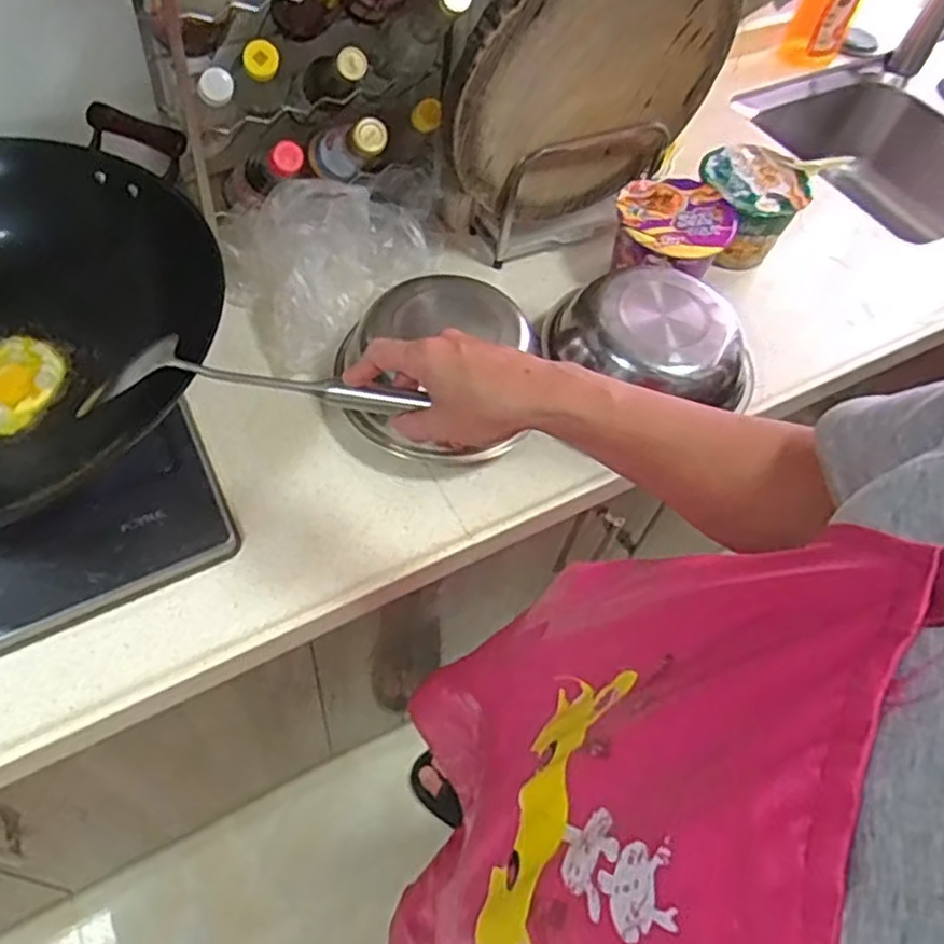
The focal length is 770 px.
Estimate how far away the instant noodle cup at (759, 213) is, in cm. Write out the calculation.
Edges: (751, 144), (751, 269)
Physical span ≈ 16.6 cm
Span in pixels = 269 - 144 = 125 px
Depth = focal length · physical span / span in pixels = 770 · 16.6 / 125 = 102.3 cm
